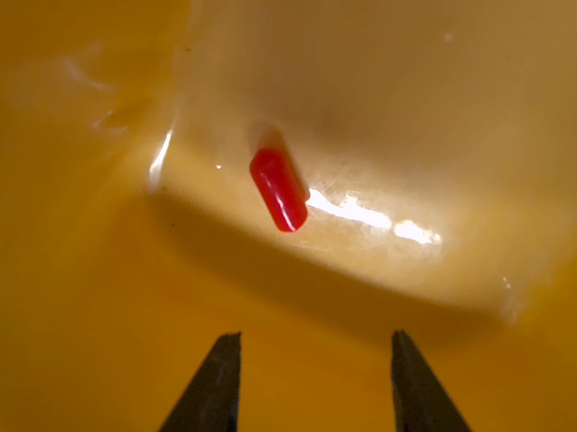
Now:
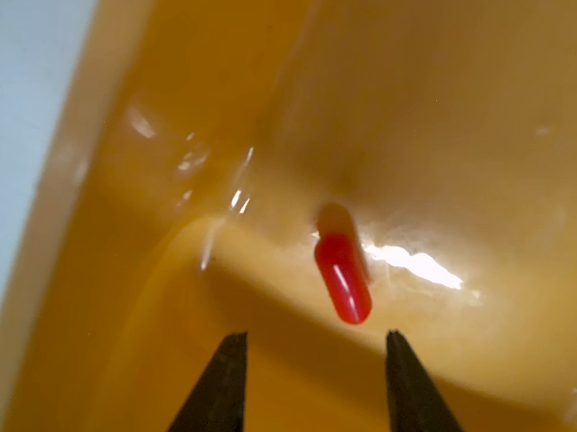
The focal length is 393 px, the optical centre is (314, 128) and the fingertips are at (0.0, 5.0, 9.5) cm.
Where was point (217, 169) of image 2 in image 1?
[151, 98]
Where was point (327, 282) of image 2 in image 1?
[263, 195]
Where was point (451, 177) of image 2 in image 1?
[372, 91]
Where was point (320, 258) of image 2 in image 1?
[256, 174]
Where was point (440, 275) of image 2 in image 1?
[373, 187]
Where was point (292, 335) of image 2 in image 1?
[239, 254]
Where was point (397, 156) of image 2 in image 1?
[319, 74]
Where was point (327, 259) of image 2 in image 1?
[262, 175]
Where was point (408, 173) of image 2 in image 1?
[331, 90]
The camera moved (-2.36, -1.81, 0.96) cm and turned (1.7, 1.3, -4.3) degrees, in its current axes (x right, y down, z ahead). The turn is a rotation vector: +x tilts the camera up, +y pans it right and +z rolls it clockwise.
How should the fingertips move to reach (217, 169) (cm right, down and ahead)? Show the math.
Same point in image 1: (151, 98)
Lens distortion: small
Corrected for the turn = (151, 98) rotated by (-1.7, -1.3, 4.3) degrees = (143, 97)
Disparity in x = 143 - 217 = -74 px
Pixels from centre = 143 - 314 = -171 px
Depth = (focal length * move right - pixels from centre * move ahead) / disparity = (393 * (-2.36) - (-171) * 0.96) / (-74) = (-927.48 - (-164.16)) / (-74) = -763.32 / (-74) = 10.3 cm
Right of the camera = (x - centre x) * depth / focal length = (217 - 314) * 10.3 / 393 = -2.5 cm
Down from the camera = (y - centre y) * depth / focal length = (169 - 128) * 10.3 / 393 = 1.1 cm
From the fingertips = (right, down, depth) - fingertips = (-2.5, 1.1, 10.3) - (0.0, 5.0, 9.5) = (-2.5, -3.9, 0.8) cm
Would closing now pinch that exact spot? no
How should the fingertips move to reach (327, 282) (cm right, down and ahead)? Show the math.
Same point in image 1: (263, 195)
Lens distortion: small
Corrected for the turn = (263, 195) rotated by (-1.7, -1.3, 4.3) degrees = (248, 203)
Disparity in x = 248 - 327 = -79 px
Pixels from centre = 248 - 314 = -66 px
Depth = (focal length * move right - pixels from centre * move ahead) / disparity = (393 * (-2.36) - (-66) * 0.96) / (-79) = (-927.48 - (-63.36)) / (-79) = -864.12 / (-79) = 10.9 cm
Right of the camera: about 0.4 cm
Down from the camera: about 4.0 cm
From the fingertips = (right, down, depth) - fingertips = (0.4, 4.0, 10.9) - (0.0, 5.0, 9.5) = (0.4, -1.0, 1.4) cm
Would closing now pinch that exact spot? no
